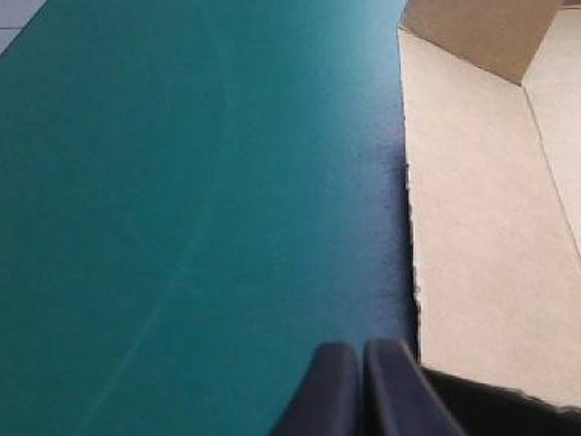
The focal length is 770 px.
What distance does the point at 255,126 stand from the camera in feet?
1.67

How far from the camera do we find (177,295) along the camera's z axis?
39.3cm

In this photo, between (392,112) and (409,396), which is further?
(392,112)

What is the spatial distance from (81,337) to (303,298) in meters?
0.11

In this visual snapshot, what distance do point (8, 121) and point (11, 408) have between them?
24.5 cm

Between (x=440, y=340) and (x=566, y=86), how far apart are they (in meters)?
0.29

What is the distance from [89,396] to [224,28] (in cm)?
35.9

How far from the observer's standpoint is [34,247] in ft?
1.41

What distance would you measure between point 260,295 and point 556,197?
0.589 feet

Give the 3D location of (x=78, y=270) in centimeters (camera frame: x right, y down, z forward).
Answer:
(-11.0, 2.7, 41.3)

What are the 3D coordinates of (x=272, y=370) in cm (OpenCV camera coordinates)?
(-0.8, 6.9, 35.1)

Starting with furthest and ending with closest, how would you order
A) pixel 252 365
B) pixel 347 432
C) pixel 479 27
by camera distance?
1. pixel 479 27
2. pixel 252 365
3. pixel 347 432

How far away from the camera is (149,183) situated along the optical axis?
0.47 meters

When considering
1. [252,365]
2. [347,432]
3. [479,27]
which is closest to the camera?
[347,432]

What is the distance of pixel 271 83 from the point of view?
0.55 m

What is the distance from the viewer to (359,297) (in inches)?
15.00

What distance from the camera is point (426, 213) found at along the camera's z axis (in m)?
0.36

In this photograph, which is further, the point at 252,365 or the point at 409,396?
the point at 252,365

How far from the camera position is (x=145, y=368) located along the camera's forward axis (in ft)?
1.18

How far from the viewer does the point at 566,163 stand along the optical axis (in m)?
0.45

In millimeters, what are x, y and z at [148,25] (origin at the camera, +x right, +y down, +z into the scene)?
(-115, -158, 636)

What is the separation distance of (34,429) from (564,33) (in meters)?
0.46
